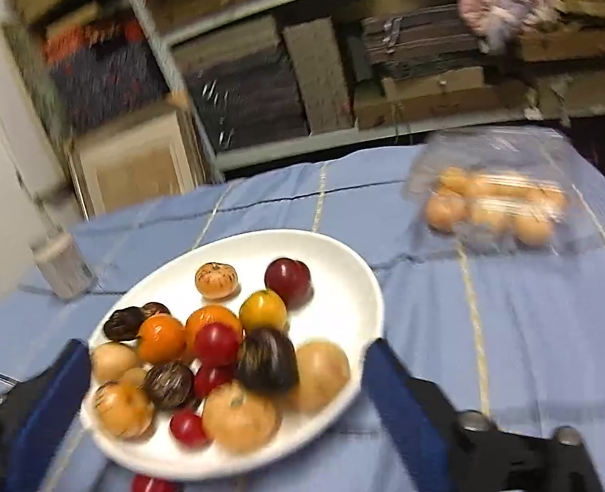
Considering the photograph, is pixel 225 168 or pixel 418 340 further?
pixel 225 168

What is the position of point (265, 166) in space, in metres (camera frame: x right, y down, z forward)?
(-0.136, -0.302, 1.405)

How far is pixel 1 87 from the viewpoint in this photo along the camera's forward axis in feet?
3.53

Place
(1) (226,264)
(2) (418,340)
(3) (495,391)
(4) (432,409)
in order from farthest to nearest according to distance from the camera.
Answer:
1. (1) (226,264)
2. (2) (418,340)
3. (3) (495,391)
4. (4) (432,409)

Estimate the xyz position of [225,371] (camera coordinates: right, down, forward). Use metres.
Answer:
(-0.050, 0.086, 0.242)

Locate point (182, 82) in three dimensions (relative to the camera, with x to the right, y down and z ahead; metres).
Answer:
(-0.425, -0.615, 1.251)

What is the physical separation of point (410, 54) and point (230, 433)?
3.938ft

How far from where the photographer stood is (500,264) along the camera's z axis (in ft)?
0.99

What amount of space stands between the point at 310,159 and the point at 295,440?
4.069 ft

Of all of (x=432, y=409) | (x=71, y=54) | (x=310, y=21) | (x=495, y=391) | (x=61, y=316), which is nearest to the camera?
(x=432, y=409)

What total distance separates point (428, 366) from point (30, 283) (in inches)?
23.23

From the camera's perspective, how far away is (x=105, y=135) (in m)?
1.32

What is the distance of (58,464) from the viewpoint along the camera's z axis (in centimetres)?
22.4

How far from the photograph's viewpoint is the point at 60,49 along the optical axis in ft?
4.06

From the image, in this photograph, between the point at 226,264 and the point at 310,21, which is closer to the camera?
the point at 226,264

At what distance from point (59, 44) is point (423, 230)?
169.1 cm

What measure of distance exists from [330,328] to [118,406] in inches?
6.58

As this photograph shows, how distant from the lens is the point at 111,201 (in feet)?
4.64

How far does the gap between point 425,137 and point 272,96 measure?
0.55 metres

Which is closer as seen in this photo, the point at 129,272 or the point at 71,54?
the point at 129,272

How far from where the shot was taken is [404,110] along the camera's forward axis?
115.9 cm

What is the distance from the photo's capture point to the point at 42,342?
371 millimetres

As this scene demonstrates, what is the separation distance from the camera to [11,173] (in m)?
1.17
